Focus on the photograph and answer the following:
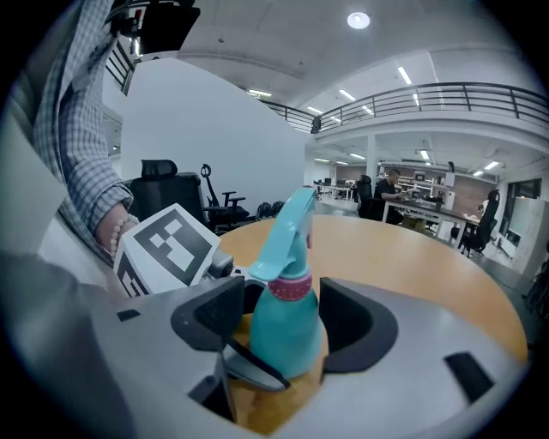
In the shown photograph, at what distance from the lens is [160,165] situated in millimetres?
879

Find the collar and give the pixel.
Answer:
[292,288]

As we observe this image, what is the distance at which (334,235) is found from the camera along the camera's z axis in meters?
0.49

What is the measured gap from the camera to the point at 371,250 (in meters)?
0.37

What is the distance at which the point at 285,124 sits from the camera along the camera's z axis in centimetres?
278.0

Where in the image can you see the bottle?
(287, 335)

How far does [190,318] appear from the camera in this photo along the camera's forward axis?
4.3 cm

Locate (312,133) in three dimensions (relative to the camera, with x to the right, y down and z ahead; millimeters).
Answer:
(1391, -3308, 4554)

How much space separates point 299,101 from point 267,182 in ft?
10.80

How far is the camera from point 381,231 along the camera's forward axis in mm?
511

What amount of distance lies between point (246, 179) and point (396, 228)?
2484 millimetres

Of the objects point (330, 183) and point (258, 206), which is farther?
point (330, 183)

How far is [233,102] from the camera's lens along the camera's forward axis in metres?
1.99

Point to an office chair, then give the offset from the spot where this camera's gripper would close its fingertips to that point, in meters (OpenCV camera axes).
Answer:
(171, 193), offset (-1.110, -0.296, 1.021)

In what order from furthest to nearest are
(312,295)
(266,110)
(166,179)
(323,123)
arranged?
(323,123), (266,110), (166,179), (312,295)

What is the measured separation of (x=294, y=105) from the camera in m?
3.71

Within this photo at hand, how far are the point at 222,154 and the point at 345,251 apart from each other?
2490 millimetres

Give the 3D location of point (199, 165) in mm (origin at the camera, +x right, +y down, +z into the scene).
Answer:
(-1357, -878, 1971)

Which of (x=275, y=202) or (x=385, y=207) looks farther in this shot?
(x=275, y=202)

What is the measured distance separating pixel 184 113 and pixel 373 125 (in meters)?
4.46
